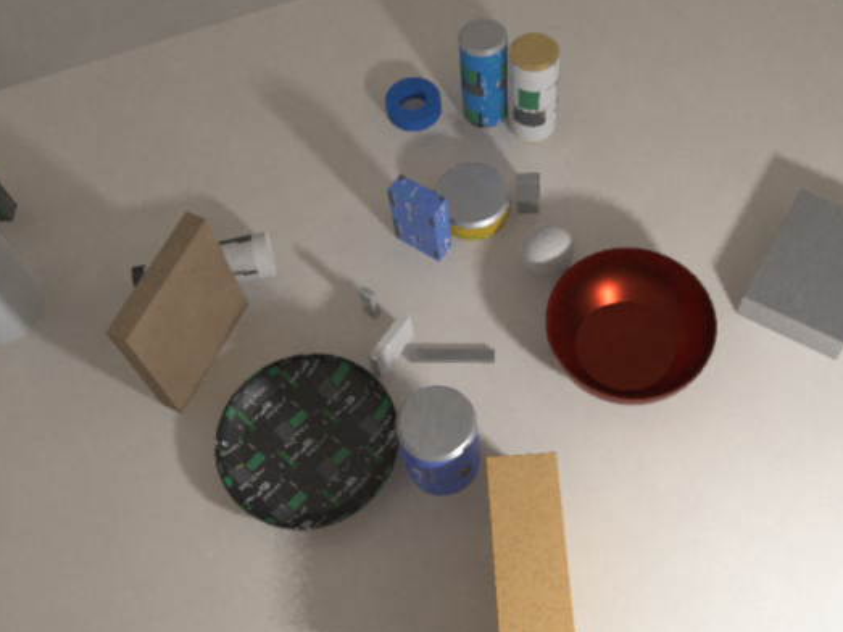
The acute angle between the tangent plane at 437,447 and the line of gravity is 89 deg.
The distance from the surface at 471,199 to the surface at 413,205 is 3.7in.
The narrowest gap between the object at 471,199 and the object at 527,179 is 0.3in.
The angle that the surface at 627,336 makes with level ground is 0 deg.
